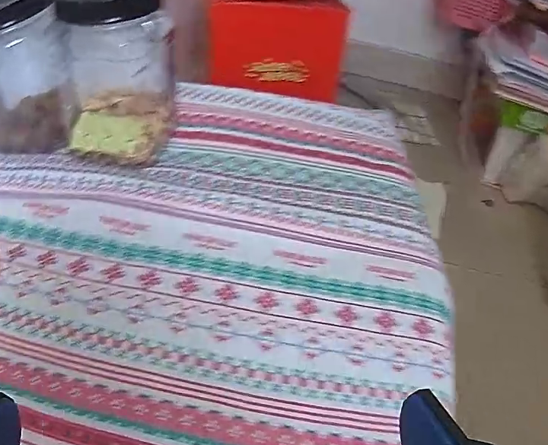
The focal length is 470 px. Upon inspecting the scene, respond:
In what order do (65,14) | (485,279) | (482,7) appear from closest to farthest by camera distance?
(65,14) < (485,279) < (482,7)

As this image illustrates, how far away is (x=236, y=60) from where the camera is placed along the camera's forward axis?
837mm

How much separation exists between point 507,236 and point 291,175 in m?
0.58

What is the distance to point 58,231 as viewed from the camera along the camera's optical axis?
0.35 metres

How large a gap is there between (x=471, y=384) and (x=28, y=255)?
1.877 feet

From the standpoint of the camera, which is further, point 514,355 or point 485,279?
point 485,279

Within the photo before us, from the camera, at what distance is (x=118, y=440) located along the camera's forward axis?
23.6cm

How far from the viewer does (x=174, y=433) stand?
245 mm

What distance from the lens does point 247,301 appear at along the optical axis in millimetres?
322

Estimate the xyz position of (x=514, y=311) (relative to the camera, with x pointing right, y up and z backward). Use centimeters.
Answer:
(39.9, -13.4, -68.8)

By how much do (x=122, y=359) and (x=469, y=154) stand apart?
0.91 meters

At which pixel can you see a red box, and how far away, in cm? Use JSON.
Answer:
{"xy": [274, 30], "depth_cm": 80.0}

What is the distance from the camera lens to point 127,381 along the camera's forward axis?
267mm

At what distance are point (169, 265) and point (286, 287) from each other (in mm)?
87

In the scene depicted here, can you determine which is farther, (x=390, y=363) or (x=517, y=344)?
(x=517, y=344)

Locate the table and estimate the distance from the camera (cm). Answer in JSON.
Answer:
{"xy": [213, 379], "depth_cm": 27.6}

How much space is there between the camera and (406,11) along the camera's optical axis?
108.9 centimetres

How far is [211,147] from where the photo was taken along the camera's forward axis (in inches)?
17.52

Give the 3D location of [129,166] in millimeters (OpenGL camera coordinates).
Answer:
(-131, 53, -413)
